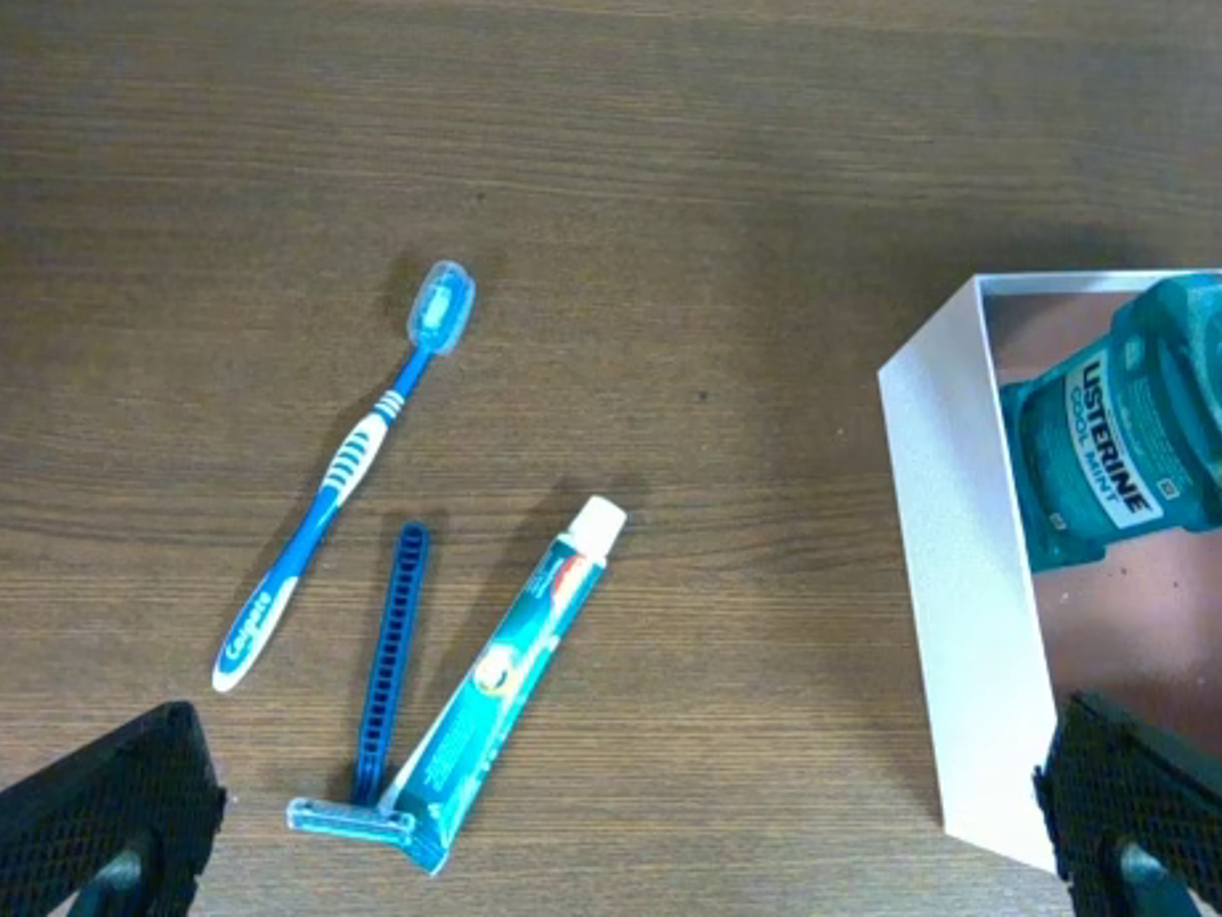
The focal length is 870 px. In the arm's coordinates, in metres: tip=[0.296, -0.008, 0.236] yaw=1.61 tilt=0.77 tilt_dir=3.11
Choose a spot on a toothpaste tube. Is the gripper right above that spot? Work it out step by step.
Toothpaste tube: pixel (418, 814)
Spot straight below the gripper: (586, 724)
Gap right in the image ≈ -0.059 m
Gap up in the image ≈ -0.032 m
Image right, in the arm's axes = (cos(yaw), sin(yaw)) = (cos(1.61), sin(1.61)) = (-0.039, 0.999)
Image up, in the arm's axes = (-sin(yaw), cos(yaw)) = (-0.999, -0.039)
Move = gap right × image right + gap up × image up = -0.059 × (-0.039, 0.999) + (-0.032) × (-0.999, -0.039) = (0.034, -0.058) m
Goal = tip + move = (0.296, -0.008) + (0.034, -0.058) = (0.330, -0.066) m
Length of the move = √(0.034² + (-0.058)²) = 0.067 m
Lined up (within 0.02 m)? 0.067 ≥ 0.02, so no
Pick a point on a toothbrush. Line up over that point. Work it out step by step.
Toothbrush: pixel (450, 288)
Spot straight below the gripper: (586, 724)
Gap right in the image ≈ -0.059 m
Gap up in the image ≈ 0.168 m
Image right, in the arm's axes = (cos(yaw), sin(yaw)) = (cos(1.61), sin(1.61)) = (-0.039, 0.999)
Image up, in the arm's axes = (-sin(yaw), cos(yaw)) = (-0.999, -0.039)
Move = gap right × image right + gap up × image up = -0.059 × (-0.039, 0.999) + 0.168 × (-0.999, -0.039) = (-0.166, -0.065) m
Goal = tip + move = (0.296, -0.008) + (-0.166, -0.065) = (0.130, -0.073) m
Length of the move = √((-0.166)² + (-0.065)²) = 0.178 m
Lined up before moving (within 0.02 m)? 0.178 ≥ 0.02, so no
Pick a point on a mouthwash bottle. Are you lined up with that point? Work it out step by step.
Mouthwash bottle: pixel (1162, 439)
Spot straight below the gripper: (586, 724)
Gap right in the image ≈ 0.164 m
Gap up in the image ≈ 0.080 m
Image right, in the arm's axes = (cos(yaw), sin(yaw)) = (cos(1.61), sin(1.61)) = (-0.039, 0.999)
Image up, in the arm's axes = (-sin(yaw), cos(yaw)) = (-0.999, -0.039)
Move = gap right × image right + gap up × image up = 0.164 × (-0.039, 0.999) + 0.080 × (-0.999, -0.039) = (-0.086, 0.161) m
Goal = tip + move = (0.296, -0.008) + (-0.086, 0.161) = (0.210, 0.153) m
Length of the move = √((-0.086)² + 0.161²) = 0.183 m
Lined up (within 0.02 m)? 0.183 ≥ 0.02, so no
